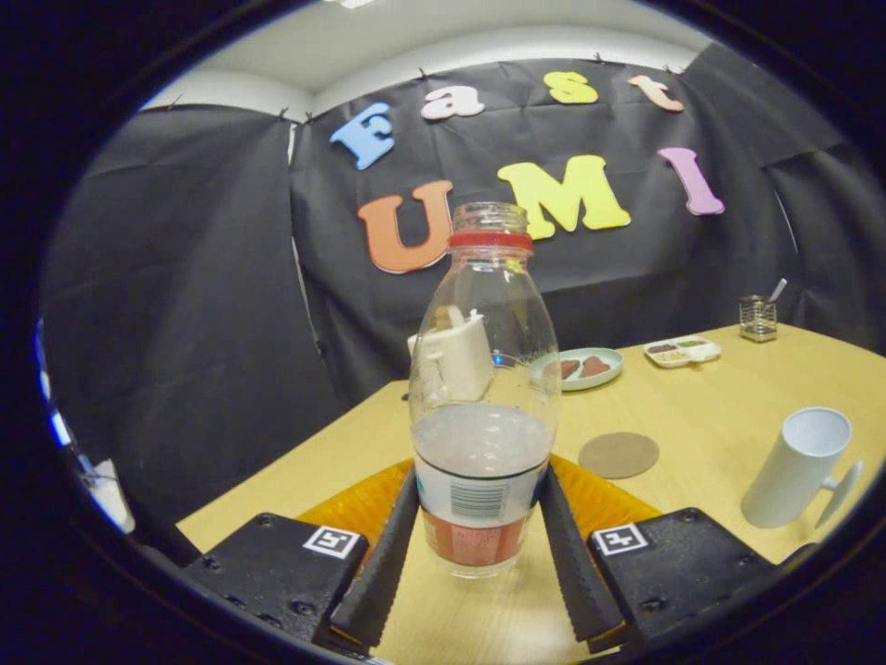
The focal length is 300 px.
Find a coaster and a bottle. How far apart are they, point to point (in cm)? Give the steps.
Coaster: at (617, 455), depth ≈ 27.1 cm
Bottle: at (486, 375), depth ≈ 10.0 cm
Offset across the image ≈ 18.8 cm
Depth offset = 27.1 − 10.0 = 17.1 cm
Straight-line distance = √(offset across the image² + depth offset²) = √(18.8² + 17.1²) = 25.4 cm
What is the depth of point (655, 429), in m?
0.30
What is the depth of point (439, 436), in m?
0.10
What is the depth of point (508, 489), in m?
0.10
